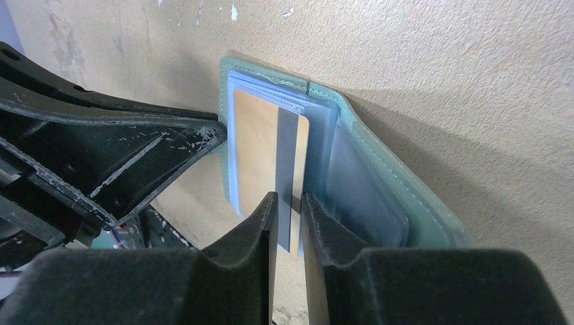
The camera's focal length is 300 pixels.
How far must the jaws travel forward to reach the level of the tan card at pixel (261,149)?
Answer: 25mm.
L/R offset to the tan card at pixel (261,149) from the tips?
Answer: 15mm left.
